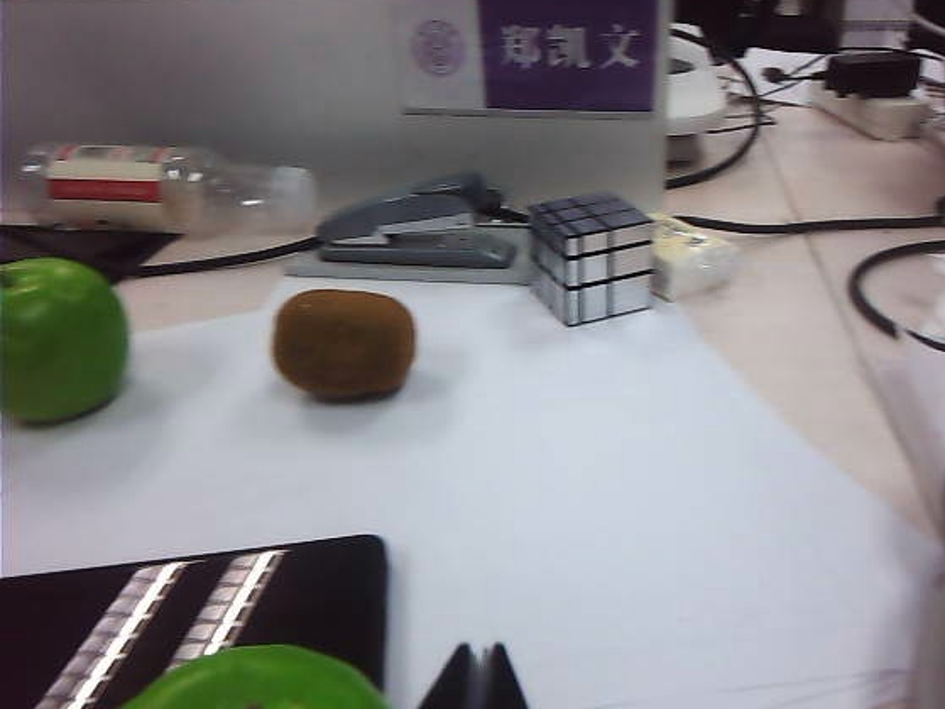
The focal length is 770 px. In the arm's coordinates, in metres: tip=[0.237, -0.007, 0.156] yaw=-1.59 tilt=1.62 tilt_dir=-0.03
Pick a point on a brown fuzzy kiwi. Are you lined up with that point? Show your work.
Brown fuzzy kiwi: pixel (342, 346)
Going straight down, the gripper lands: below the picture
Gap right in the picture ~ -0.099 m
Gap up in the picture ~ 0.256 m
Picture right, in the arm's axes = (cos(yaw), sin(yaw)) = (cos(-1.59), sin(-1.59)) = (-0.019, -1.000)
Picture up, in the arm's axes = (-sin(yaw), cos(yaw)) = (1.000, -0.019)
Move = gap right * picture right + gap up * picture up = -0.099 * (-0.019, -1.000) + 0.256 * (1.000, -0.019) = (0.258, 0.094) m
New position = tip + move = (0.237, -0.007) + (0.258, 0.094) = (0.495, 0.087) m
Distance to move = sqrt(0.258**2 + 0.094**2) = 0.275 m
Lined up (within 0.02 m)? 0.275 >= 0.02, so no
